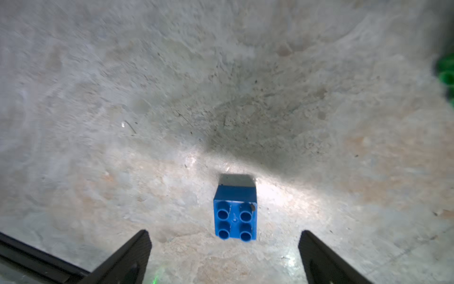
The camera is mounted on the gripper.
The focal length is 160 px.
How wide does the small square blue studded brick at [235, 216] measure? 30 millimeters
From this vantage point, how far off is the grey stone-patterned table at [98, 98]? 127 millimeters
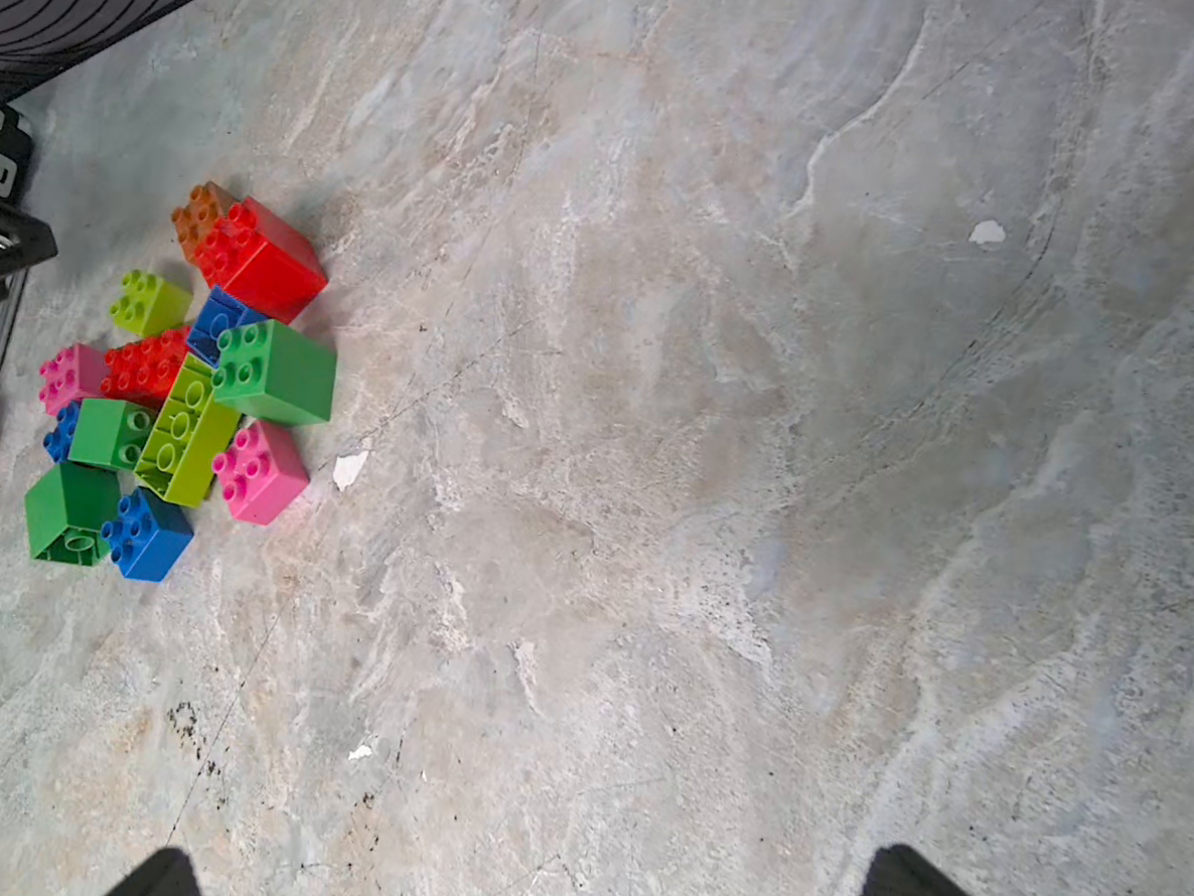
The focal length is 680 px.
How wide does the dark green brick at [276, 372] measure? 52 millimeters
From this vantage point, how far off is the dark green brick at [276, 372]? 293 millimeters
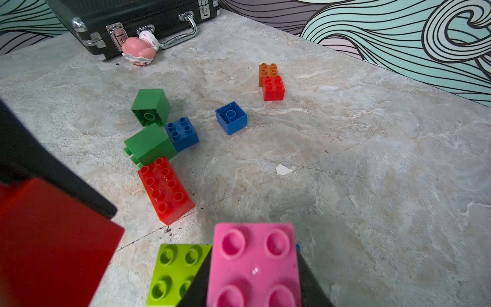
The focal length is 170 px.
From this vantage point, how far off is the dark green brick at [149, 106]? 234 millimeters
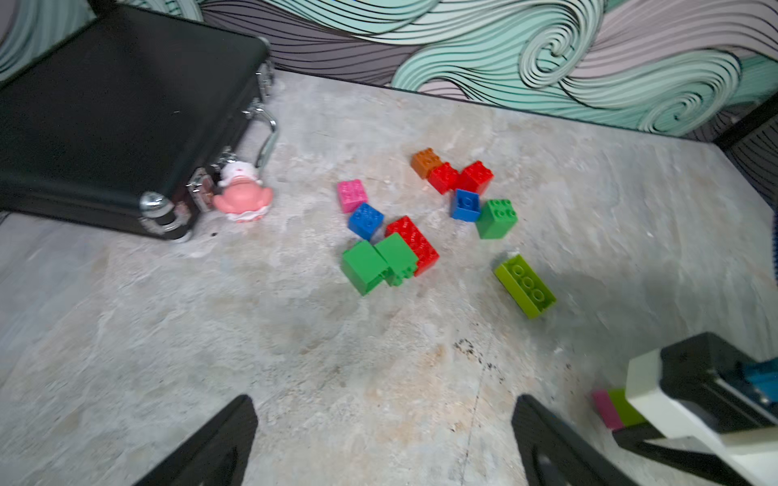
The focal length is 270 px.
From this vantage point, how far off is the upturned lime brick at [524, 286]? 311 millimeters
